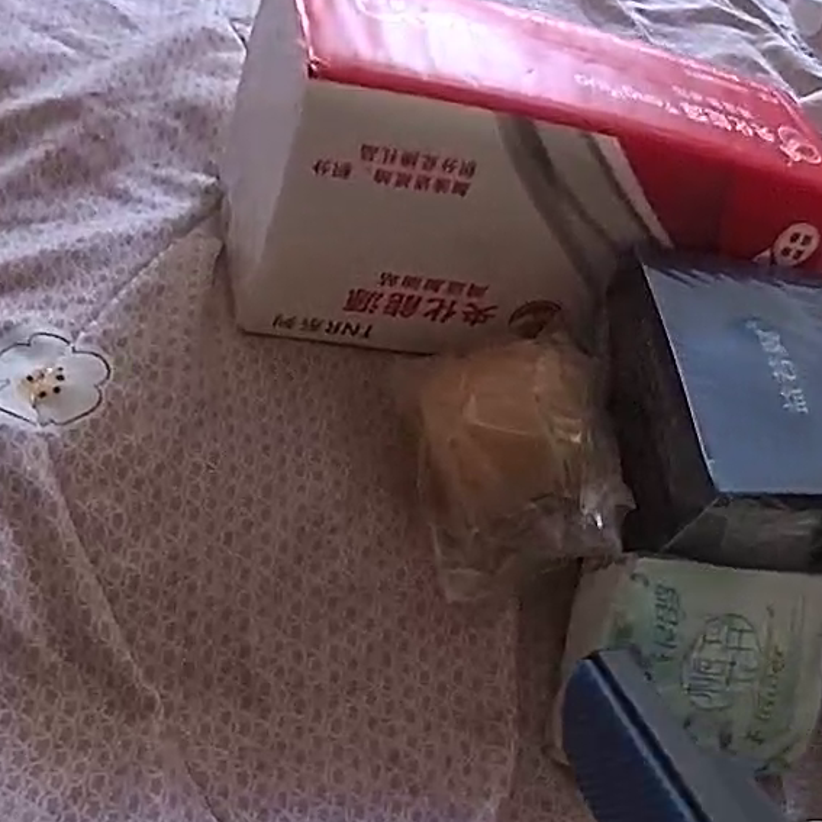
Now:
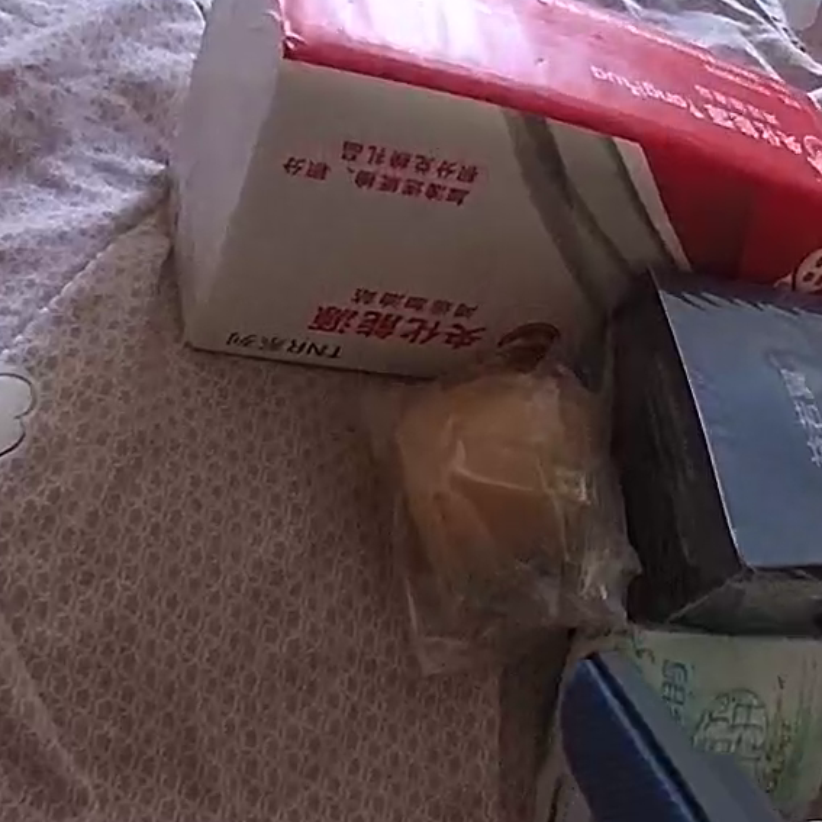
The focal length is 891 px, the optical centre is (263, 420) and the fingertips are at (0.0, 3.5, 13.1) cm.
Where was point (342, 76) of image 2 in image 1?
[357, 91]
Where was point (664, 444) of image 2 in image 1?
[652, 399]
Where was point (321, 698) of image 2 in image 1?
[358, 622]
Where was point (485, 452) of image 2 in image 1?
[493, 404]
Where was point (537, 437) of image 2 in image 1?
[537, 390]
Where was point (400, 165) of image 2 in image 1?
[410, 164]
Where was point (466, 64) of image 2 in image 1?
[463, 77]
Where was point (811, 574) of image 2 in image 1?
[785, 504]
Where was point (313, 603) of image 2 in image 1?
[350, 542]
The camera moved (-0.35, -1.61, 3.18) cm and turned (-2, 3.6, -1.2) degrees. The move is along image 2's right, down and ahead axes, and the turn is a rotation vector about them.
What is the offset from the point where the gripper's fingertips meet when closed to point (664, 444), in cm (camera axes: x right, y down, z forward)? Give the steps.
Match in image 1: (652, 399)
Lens distortion: large, but it has little effect on this depth
Without the rotation = (652, 399) rotated by (2, -3.6, 1.2) degrees = (588, 376)
Shift in x = 588 - 664 = -76 px
Pixels from centre = 588 - 263 = 325 px
Depth = (focal length * move right - pixels from centre * move ahead) / shift = (891 * (-0.35) - 325 * 3.18) / (-76) = (-311.85 - 1033.5) / (-76) = -1345.35 / (-76) = 17.7 cm
Right of the camera: about 8.5 cm
Down from the camera: about 0.5 cm
From the fingertips = (right, down, depth) - fingertips = (8.5, 0.5, 17.7) - (0.0, 3.5, 13.1) = (8.5, -3.0, 4.6) cm
Would the fingertips close on that exact spot? no
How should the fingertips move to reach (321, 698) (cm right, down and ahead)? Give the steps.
Match in image 1: (358, 622)
Lens distortion: small
Without the rotation = (358, 622) rotated by (2, -3.6, 1.2) degrees = (297, 590)
Shift in y = 590 - 698 = -108 px
Pixels from centre = 590 - 420 = 170 px
Depth = (focal length * move down - pixels from centre * move ahead) / shift = (891 * (-1.61) - 170 * 3.18) / (-108) = (-1434.51 - 540.6) / (-108) = -1975.11 / (-108) = 18.3 cm
Right of the camera: about 1.2 cm
Down from the camera: about 5.9 cm
From the fingertips = (right, down, depth) - fingertips = (1.2, 5.9, 18.3) - (0.0, 3.5, 13.1) = (1.2, 2.4, 5.2) cm
Would the fingertips close on that exact spot? no
